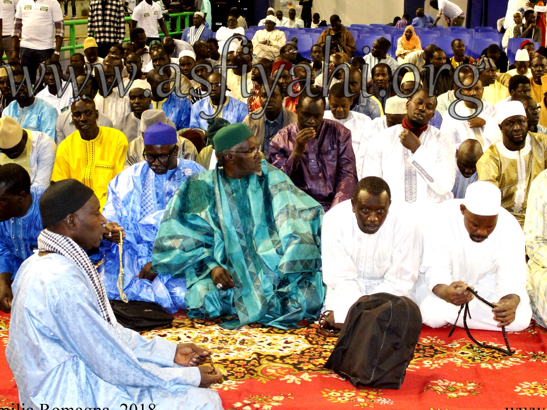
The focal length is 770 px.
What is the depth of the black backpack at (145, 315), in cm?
420.7
